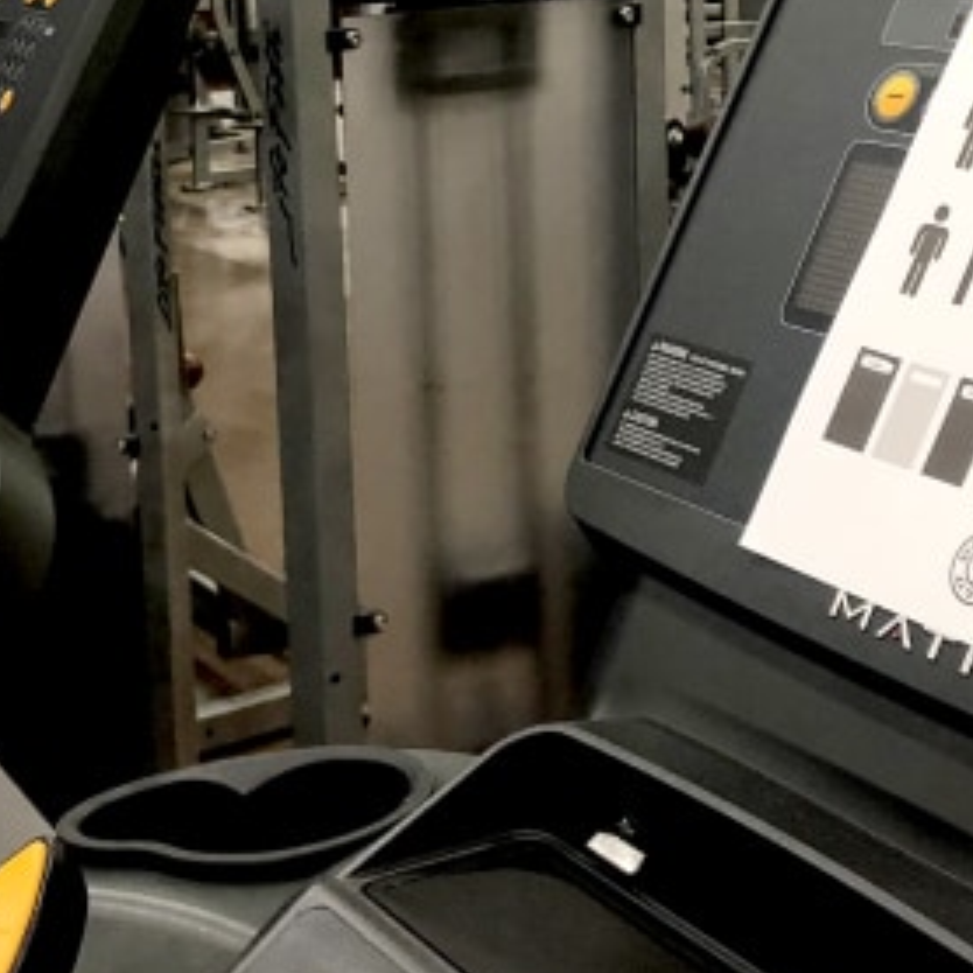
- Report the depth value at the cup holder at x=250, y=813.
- 4.4 feet
